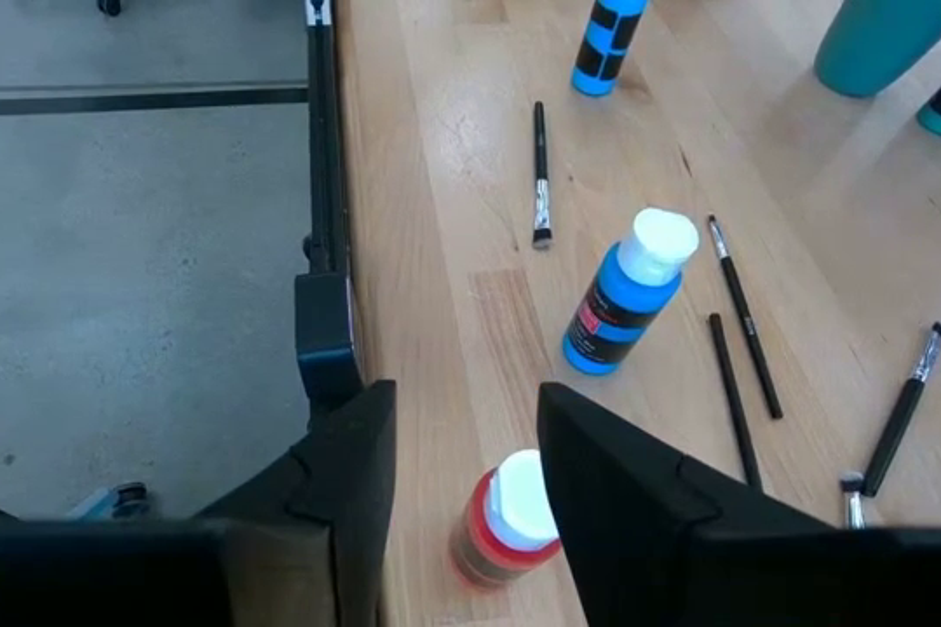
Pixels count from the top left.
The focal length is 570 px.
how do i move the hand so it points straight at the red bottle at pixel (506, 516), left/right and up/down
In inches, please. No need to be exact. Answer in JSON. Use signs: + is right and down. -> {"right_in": 1, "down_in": 2}
